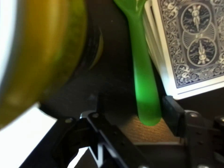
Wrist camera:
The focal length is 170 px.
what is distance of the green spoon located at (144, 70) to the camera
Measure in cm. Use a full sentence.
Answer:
The camera sees the green spoon located at (144, 70) at a depth of 15.4 centimetres.
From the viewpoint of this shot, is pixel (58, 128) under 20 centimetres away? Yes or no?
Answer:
yes
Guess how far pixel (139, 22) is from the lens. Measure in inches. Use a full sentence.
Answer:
From where the picture was taken, pixel (139, 22) is about 5.9 inches away.
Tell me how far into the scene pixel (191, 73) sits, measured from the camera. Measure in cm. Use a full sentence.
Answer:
Relative to the camera, pixel (191, 73) sits at a depth of 15.7 centimetres.
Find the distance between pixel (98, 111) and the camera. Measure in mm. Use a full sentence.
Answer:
Seen from the camera, pixel (98, 111) lies at a depth of 133 millimetres.
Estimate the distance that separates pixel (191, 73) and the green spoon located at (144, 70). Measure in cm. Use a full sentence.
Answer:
Pixel (191, 73) and the green spoon located at (144, 70) are 4.3 centimetres apart.
